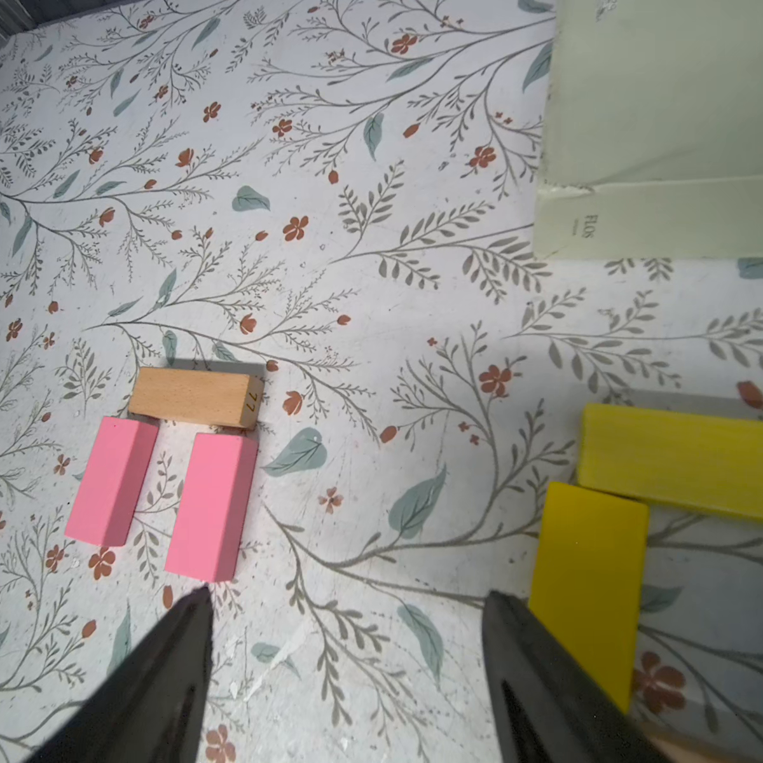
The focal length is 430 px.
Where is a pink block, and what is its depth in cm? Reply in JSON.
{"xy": [203, 549], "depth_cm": 19.1}
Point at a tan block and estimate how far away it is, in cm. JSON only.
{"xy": [212, 398], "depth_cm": 21.7}
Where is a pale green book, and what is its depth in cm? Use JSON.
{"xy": [754, 128], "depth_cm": 13.9}
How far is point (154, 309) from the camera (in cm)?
27.4
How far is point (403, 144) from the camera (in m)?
0.244
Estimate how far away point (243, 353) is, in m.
0.238
